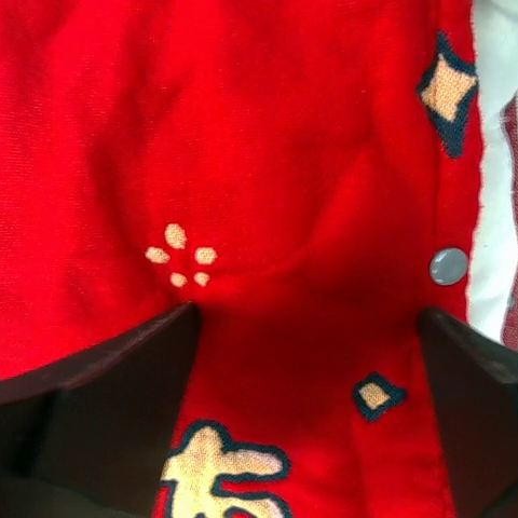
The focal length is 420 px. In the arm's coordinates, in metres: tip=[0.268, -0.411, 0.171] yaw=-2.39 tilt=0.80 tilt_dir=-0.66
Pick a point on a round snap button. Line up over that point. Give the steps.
Round snap button: pixel (446, 272)
Where the gripper would land: (307, 313)
Error right in the picture ≈ 0.047 m
Error up in the picture ≈ 0.015 m
Picture right, in the arm's axes = (cos(yaw), sin(yaw)) = (cos(-2.39), sin(-2.39)) = (-0.731, -0.683)
Picture up, in the arm's axes = (-sin(yaw), cos(yaw)) = (0.683, -0.731)
Move = error right * picture right + error up * picture up = 0.047 * (-0.731, -0.683) + 0.015 * (0.683, -0.731) = (-0.024, -0.043) m
New position = tip + move = (0.268, -0.411) + (-0.024, -0.043) = (0.244, -0.454) m
Distance to move = sqrt((-0.024)^2 + (-0.043)^2) = 0.049 m
Lined up before the move (within 0.02 m)? 0.049 >= 0.02, so no
